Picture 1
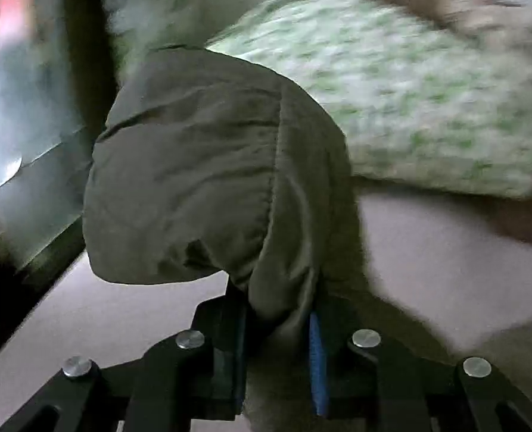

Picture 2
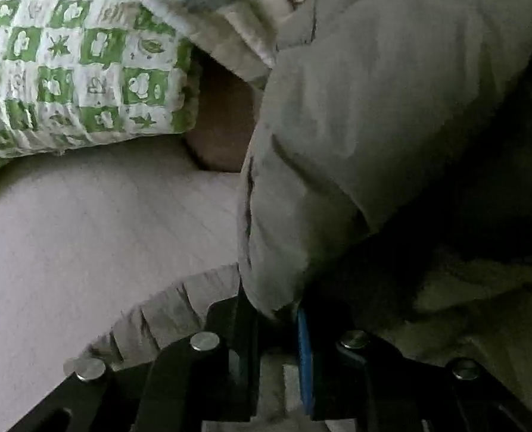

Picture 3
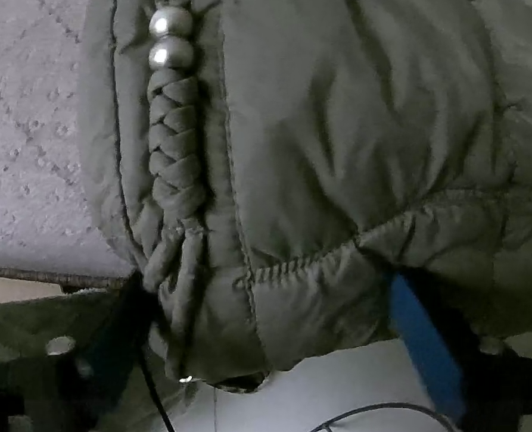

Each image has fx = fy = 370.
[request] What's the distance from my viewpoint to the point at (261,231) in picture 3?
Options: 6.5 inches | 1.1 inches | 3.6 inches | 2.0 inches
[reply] 3.6 inches
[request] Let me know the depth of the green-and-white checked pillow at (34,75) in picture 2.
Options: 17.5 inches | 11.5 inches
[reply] 11.5 inches
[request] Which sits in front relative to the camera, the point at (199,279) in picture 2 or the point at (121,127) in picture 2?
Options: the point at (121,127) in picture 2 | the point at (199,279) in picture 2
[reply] the point at (199,279) in picture 2
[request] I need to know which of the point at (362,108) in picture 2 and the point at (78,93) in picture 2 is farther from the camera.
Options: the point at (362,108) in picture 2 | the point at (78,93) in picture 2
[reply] the point at (78,93) in picture 2
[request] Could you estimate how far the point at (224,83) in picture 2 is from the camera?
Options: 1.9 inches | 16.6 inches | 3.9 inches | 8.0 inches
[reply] 16.6 inches
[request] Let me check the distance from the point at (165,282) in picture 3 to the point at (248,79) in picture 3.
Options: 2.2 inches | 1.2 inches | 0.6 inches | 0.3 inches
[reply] 2.2 inches
